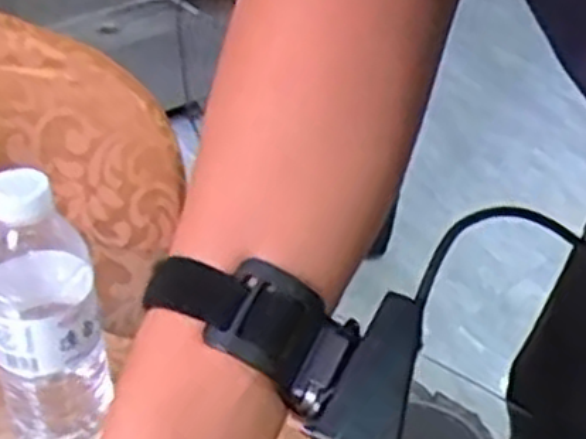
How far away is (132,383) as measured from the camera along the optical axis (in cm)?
34.0

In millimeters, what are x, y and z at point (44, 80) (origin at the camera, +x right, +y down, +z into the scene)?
(-199, -112, 770)

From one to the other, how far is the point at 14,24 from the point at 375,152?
0.474 meters

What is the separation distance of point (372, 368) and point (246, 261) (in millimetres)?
62

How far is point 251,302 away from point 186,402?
1.61 inches

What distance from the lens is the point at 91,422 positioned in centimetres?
59.2

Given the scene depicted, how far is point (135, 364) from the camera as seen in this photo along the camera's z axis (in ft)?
1.126

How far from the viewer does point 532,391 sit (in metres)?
0.655

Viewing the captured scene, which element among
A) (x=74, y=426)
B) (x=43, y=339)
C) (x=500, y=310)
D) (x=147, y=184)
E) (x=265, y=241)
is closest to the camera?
(x=265, y=241)

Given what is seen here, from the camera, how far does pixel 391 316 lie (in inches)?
14.36

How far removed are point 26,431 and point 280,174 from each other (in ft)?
1.069

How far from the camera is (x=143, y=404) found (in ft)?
1.090

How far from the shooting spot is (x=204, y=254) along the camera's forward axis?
0.350 meters

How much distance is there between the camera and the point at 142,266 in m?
0.815

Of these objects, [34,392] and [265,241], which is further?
[34,392]

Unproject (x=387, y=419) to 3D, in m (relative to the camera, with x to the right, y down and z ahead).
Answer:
(0.034, 0.072, 0.344)

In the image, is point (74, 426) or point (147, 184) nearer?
point (74, 426)

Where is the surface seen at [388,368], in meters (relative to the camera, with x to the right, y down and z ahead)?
(0.036, 0.056, 0.354)

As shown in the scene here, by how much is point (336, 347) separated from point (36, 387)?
0.269 meters

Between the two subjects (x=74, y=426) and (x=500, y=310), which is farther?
(x=500, y=310)

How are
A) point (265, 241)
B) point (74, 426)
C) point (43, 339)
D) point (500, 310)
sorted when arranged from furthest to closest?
point (500, 310) > point (74, 426) > point (43, 339) > point (265, 241)

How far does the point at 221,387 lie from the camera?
334mm

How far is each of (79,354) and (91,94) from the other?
11.17 inches
